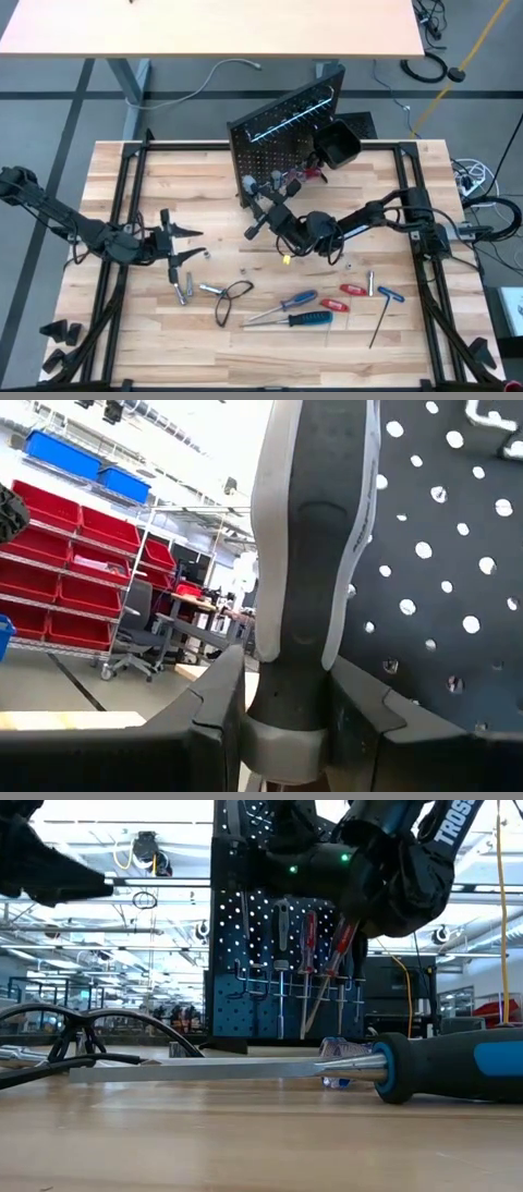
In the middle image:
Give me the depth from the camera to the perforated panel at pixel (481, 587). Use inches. 5.9
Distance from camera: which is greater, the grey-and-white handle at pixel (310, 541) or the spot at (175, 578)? spot at (175, 578)
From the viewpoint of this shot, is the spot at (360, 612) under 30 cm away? Yes
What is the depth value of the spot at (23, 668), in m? 2.804
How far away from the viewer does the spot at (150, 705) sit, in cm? 290.6
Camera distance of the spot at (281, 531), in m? 0.076
